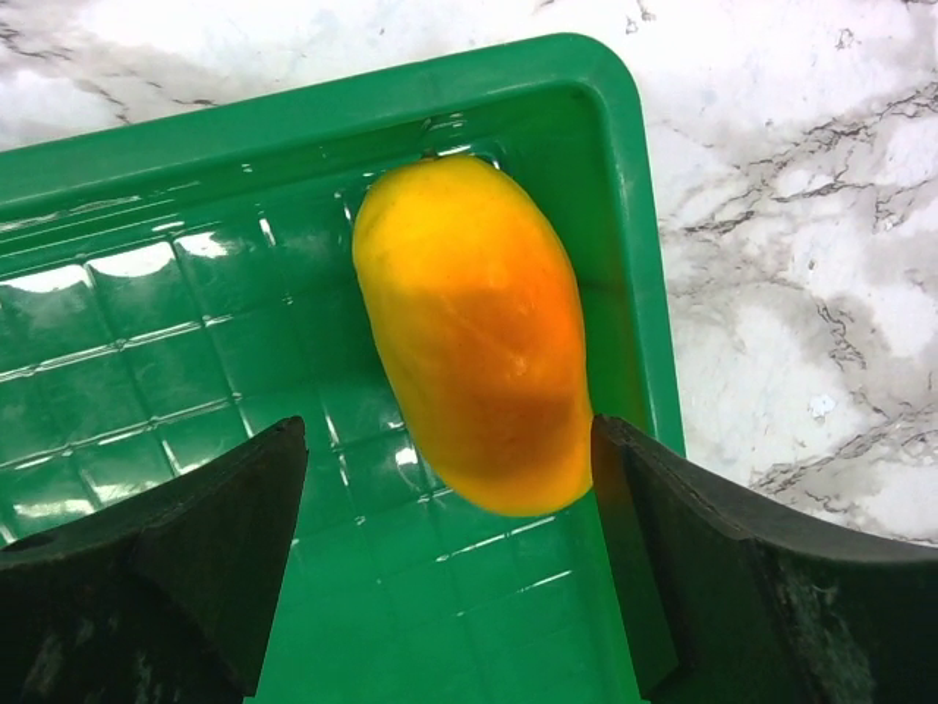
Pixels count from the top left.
Could a parallel gripper set to 0.024 m close around the fruit?
No.
nearer the camera? the tray or the fruit
The tray.
Need the fruit's length.
Roughly 0.107 m.
